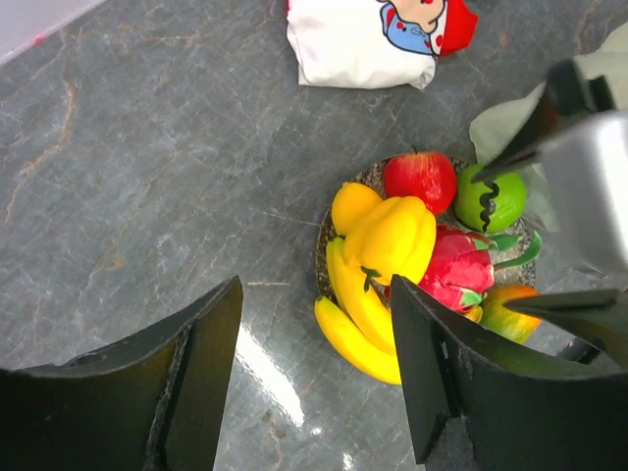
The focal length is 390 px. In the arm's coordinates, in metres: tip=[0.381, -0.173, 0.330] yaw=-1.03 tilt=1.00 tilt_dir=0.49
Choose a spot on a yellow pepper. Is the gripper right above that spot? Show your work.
Yellow pepper: pixel (391, 240)
Going straight down, the gripper lands at: (298, 283)
Error right in the image ≈ 0.079 m
Error up in the image ≈ 0.036 m
Image right, in the arm's axes = (cos(yaw), sin(yaw)) = (cos(-1.03), sin(-1.03)) = (0.515, -0.857)
Image up, in the arm's axes = (-sin(yaw), cos(yaw)) = (0.857, 0.515)
Move = error right × image right + error up × image up = 0.079 × (0.515, -0.857) + 0.036 × (0.857, 0.515) = (0.072, -0.049) m
New position = tip + move = (0.381, -0.173) + (0.072, -0.049) = (0.453, -0.222) m
Distance to move = √(0.072² + (-0.049)²) = 0.087 m
Lined up (within 0.02 m)? 0.087 ≥ 0.02, so no
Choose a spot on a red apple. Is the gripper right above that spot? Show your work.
Red apple: pixel (424, 176)
Going straight down, the gripper lands at: (298, 283)
Error right in the image ≈ 0.129 m
Error up in the image ≈ 0.110 m
Image right, in the arm's axes = (cos(yaw), sin(yaw)) = (cos(-1.03), sin(-1.03)) = (0.515, -0.857)
Image up, in the arm's axes = (-sin(yaw), cos(yaw)) = (0.857, 0.515)
Move = error right × image right + error up × image up = 0.129 × (0.515, -0.857) + 0.110 × (0.857, 0.515) = (0.161, -0.054) m
New position = tip + move = (0.381, -0.173) + (0.161, -0.054) = (0.542, -0.227) m
Distance to move = √(0.161² + (-0.054)²) = 0.170 m
Lined up (within 0.02 m)? 0.170 ≥ 0.02, so no
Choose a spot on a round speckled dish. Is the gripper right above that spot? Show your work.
Round speckled dish: pixel (520, 275)
Going straight down, the gripper lands at: (298, 283)
Error right in the image ≈ 0.276 m
Error up in the image ≈ 0.008 m
Image right, in the arm's axes = (cos(yaw), sin(yaw)) = (cos(-1.03), sin(-1.03)) = (0.515, -0.857)
Image up, in the arm's axes = (-sin(yaw), cos(yaw)) = (0.857, 0.515)
Move = error right × image right + error up × image up = 0.276 × (0.515, -0.857) + 0.008 × (0.857, 0.515) = (0.149, -0.232) m
New position = tip + move = (0.381, -0.173) + (0.149, -0.232) = (0.530, -0.405) m
Distance to move = √(0.149² + (-0.232)²) = 0.276 m
Lined up (within 0.02 m)? 0.276 ≥ 0.02, so no
